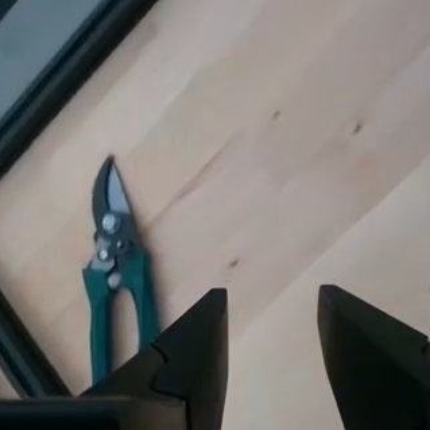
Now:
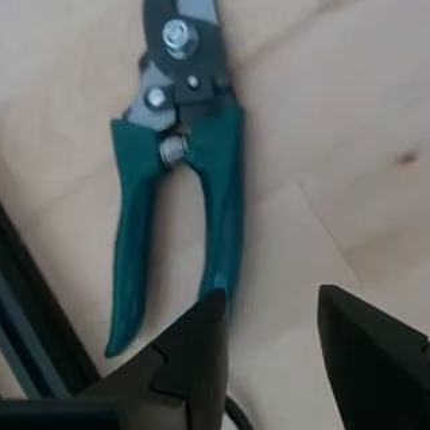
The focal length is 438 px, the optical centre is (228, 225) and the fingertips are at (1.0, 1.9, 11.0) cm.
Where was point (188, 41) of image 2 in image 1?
[115, 224]
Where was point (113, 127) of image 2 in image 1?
[83, 272]
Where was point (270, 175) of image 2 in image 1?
[168, 285]
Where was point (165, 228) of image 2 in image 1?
[117, 324]
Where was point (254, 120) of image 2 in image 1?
[155, 257]
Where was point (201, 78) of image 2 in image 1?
[123, 241]
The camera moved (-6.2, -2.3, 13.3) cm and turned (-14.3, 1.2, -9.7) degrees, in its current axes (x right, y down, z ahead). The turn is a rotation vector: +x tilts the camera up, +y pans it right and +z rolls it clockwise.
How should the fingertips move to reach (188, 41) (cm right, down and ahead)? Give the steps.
In image 1: (115, 224)
Lens distortion: small
Without the rotation = (115, 224) rotated by (14.3, -1.2, 9.7) degrees = (112, 91)
Shift in x = 112 - 188 = -76 px
Pixels from centre = 112 - 228 = -116 px
Depth = (focal length · move right - pixels from centre · move ahead) / shift = (438 · (-6.2) - (-116) · 13.3) / (-76) = (-2715.6 - (-1542.8)) / (-76) = -1172.8 / (-76) = 15.4 cm
Right of the camera = (x - centre x) · depth / focal length = (188 - 228) · 15.4 / 438 = -1.4 cm
Down from the camera = (y - centre y) · depth / focal length = (41 - 225) · 15.4 / 438 = -6.5 cm
From the fingertips = (right, down, depth) - fingertips = (-1.4, -6.5, 15.4) - (1.0, 1.9, 11.0) = (-2.4, -8.4, 4.4) cm
Between the fingers? no
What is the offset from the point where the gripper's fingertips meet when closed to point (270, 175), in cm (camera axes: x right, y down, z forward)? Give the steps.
In image 1: (168, 285)
Lens distortion: small
Without the rotation = (168, 285) rotated by (14.3, -1.2, 9.7) degrees = (159, 164)
Shift in x = 159 - 270 = -111 px
Pixels from centre = 159 - 228 = -69 px
Depth = (focal length · move right - pixels from centre · move ahead) / shift = (438 · (-6.2) - (-69) · 13.3) / (-111) = (-2715.6 - (-917.7)) / (-111) = -1797.9 / (-111) = 16.2 cm
Right of the camera = (x - centre x) · depth / focal length = (270 - 228) · 16.2 / 438 = 1.6 cm
Down from the camera = (y - centre y) · depth / focal length = (175 - 225) · 16.2 / 438 = -1.8 cm
From the fingertips = (right, down, depth) - fingertips = (1.6, -1.8, 16.2) - (1.0, 1.9, 11.0) = (0.6, -3.7, 5.2) cm
Between the fingers? no
